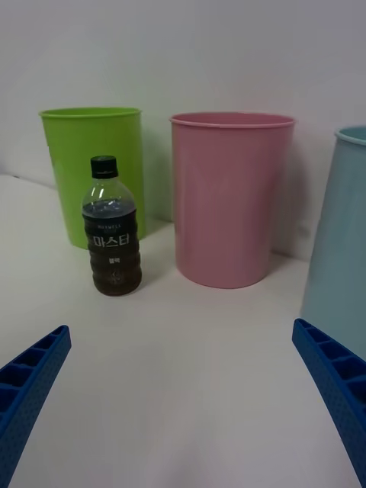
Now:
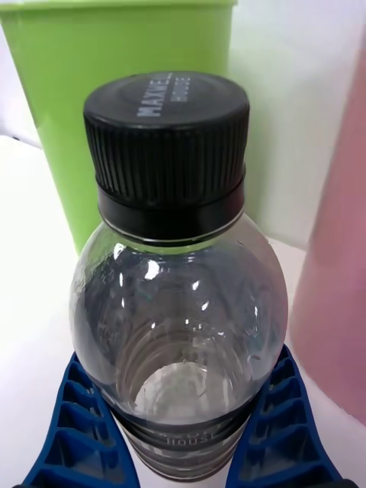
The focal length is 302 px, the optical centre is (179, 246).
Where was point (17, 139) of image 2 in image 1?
[18, 177]
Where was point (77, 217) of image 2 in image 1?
[68, 203]
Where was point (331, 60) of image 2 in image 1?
hidden
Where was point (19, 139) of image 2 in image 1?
[19, 177]
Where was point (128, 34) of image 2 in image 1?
[93, 125]
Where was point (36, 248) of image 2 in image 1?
[39, 232]
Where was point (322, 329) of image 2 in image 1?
[178, 242]
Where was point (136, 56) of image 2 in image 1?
[96, 132]
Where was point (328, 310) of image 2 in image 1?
[177, 231]
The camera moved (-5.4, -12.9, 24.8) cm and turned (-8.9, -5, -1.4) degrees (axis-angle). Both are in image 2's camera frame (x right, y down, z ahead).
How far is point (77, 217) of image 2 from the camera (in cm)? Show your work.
In image 1: (68, 203)
Lens distortion: small
Corrected for the turn = (68, 203) rotated by (8.9, 5, 1.4) degrees = (95, 153)
Parallax in y = 153 - 217 = -64 px
Pixels from centre = 153 - 246 = -93 px
Depth = (focal length * move down - pixels from centre * move ahead) / parallax = (302 * (-12.9) - (-93) * 24.8) / (-64) = (-3895.8 - (-2306.4)) / (-64) = -1589.4 / (-64) = 24.8 cm
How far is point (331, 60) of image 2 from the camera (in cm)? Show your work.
In image 1: hidden, so can't triangulate
Depth by eye ~ 23.7 cm
